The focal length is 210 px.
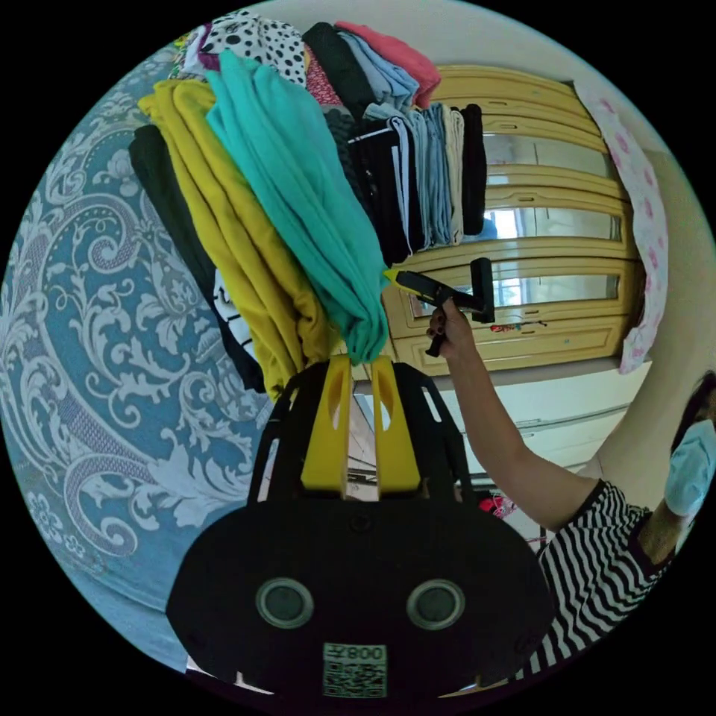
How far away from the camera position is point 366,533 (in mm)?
44

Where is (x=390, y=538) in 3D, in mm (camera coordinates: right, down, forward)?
(7, 45, 43)

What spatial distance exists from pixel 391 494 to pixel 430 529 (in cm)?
2.0

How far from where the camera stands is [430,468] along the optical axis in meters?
0.065

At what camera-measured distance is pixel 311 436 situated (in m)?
0.076

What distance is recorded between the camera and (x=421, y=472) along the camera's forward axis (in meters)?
0.064

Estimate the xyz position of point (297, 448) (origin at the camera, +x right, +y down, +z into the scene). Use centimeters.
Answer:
(-2.3, 3.1, 7.1)

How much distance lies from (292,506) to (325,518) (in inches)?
0.40

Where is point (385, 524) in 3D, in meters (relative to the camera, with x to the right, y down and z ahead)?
(0.006, 0.043, 0.046)

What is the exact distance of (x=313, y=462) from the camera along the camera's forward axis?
0.221 ft

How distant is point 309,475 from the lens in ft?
0.208

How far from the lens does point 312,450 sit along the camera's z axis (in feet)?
0.234

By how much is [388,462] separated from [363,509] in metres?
0.021

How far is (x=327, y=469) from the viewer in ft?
0.215

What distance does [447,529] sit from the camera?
0.142 ft
